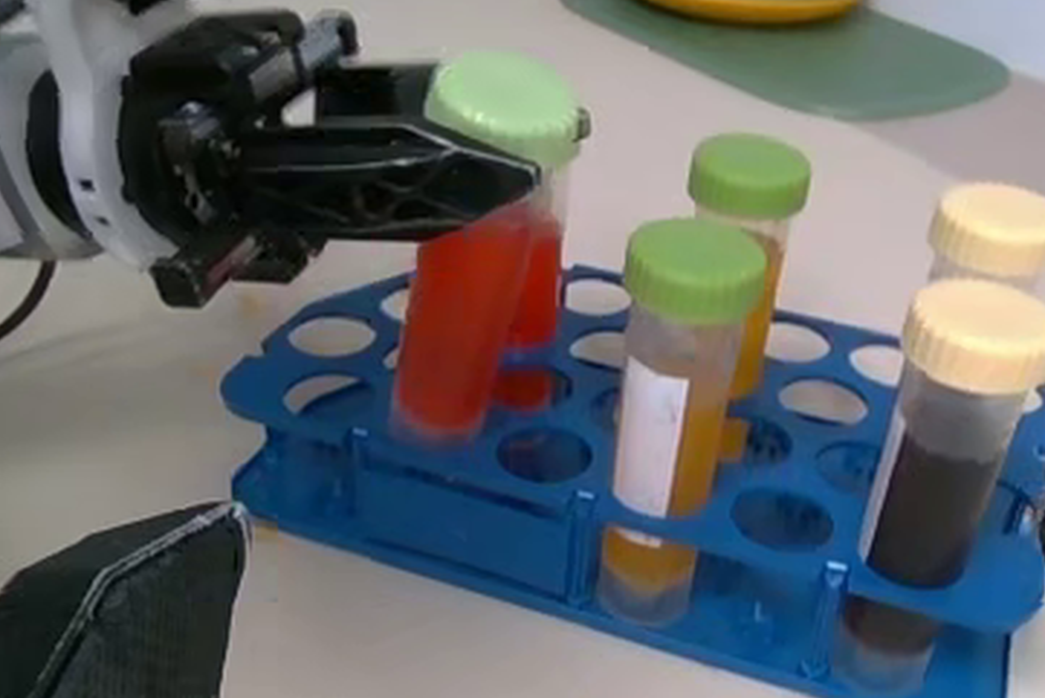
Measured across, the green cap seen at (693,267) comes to 32mm.
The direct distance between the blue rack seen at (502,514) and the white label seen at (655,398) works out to 70mm.
